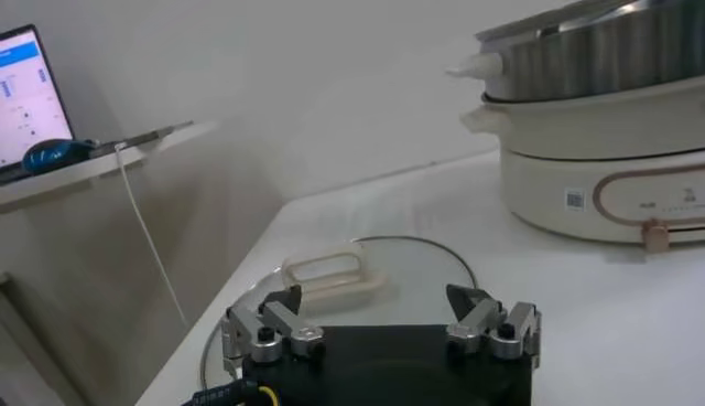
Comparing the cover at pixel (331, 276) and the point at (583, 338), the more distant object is the cover at pixel (331, 276).
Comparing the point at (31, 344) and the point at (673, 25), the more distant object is the point at (31, 344).
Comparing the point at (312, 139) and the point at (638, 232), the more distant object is the point at (312, 139).
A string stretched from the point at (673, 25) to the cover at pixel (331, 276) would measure 344 millimetres.
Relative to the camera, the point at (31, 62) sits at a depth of 666 millimetres.
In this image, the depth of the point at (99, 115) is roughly 764 millimetres.
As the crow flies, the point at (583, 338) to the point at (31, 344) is 1413 millimetres.
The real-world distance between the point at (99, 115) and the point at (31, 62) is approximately 134 millimetres.
